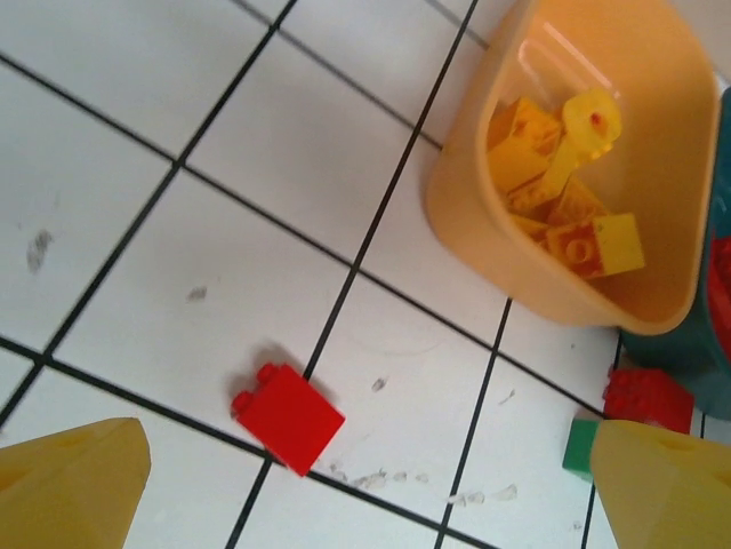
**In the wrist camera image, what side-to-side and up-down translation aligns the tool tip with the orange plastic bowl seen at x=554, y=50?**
14.3 centimeters right, then 7.5 centimeters up

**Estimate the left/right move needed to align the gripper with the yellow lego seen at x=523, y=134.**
8.9 centimeters right

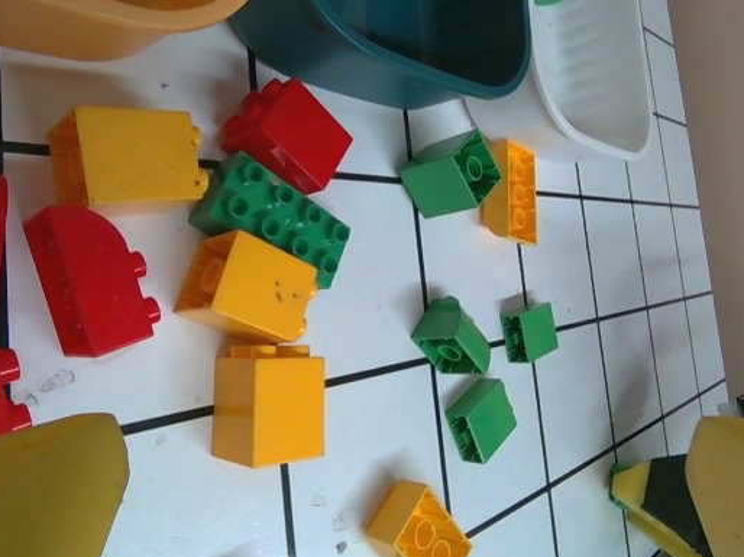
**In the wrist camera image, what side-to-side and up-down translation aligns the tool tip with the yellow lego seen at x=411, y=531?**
0.4 centimeters right, then 17.0 centimeters down

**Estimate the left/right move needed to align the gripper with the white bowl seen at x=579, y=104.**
14.2 centimeters right

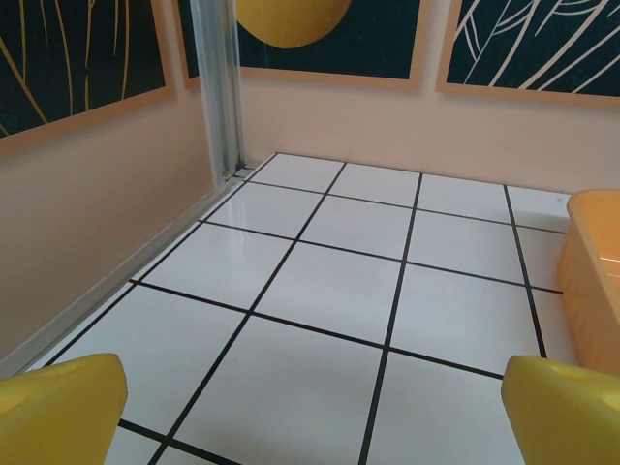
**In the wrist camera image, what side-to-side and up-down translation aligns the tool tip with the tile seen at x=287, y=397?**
1.4 centimeters left, then 11.1 centimeters down

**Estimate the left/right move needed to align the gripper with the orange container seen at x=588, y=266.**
17.0 centimeters right

